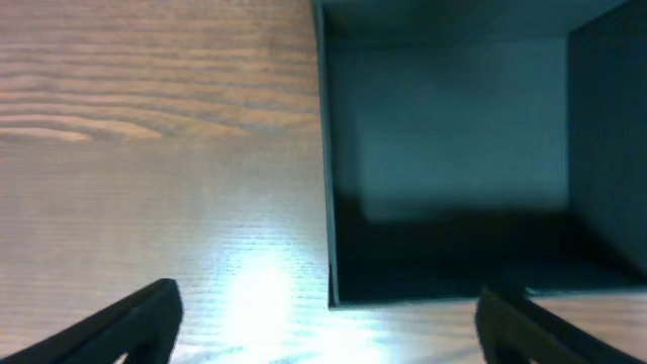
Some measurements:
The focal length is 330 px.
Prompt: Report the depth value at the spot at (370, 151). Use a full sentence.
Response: The distance from the camera to the spot at (370, 151) is 26.7 cm.

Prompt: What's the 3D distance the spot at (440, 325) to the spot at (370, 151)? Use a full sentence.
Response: The real-world distance between the spot at (440, 325) and the spot at (370, 151) is approximately 15.9 cm.

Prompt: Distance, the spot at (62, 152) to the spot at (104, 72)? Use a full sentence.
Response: Going straight from the spot at (62, 152) to the spot at (104, 72) covers 7.6 cm.

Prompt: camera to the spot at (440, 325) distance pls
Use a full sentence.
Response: The spot at (440, 325) appears at a camera distance of 27.8 cm.

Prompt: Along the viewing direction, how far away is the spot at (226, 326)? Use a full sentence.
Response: From the look of it, the spot at (226, 326) is 28.2 cm from the camera.

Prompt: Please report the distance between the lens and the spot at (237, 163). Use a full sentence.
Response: Measured from the camera, the spot at (237, 163) is 27.1 cm away.

